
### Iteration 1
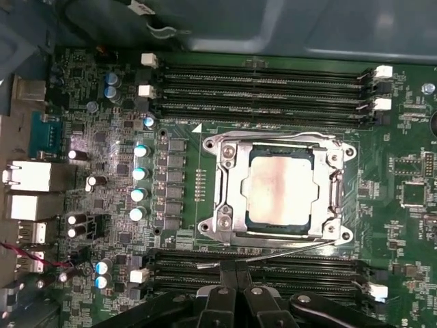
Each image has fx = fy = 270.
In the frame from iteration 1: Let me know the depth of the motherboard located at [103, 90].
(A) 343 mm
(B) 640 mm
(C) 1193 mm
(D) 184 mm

D


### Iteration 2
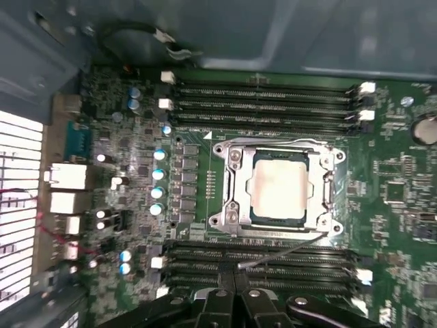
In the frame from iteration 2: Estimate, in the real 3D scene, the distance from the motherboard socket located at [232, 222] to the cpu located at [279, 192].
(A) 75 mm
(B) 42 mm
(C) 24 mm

B

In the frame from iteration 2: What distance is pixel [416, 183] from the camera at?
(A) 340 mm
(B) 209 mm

B

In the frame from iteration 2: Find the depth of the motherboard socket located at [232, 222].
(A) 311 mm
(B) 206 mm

B

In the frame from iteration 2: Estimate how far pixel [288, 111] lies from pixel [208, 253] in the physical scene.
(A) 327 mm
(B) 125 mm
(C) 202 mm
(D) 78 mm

B

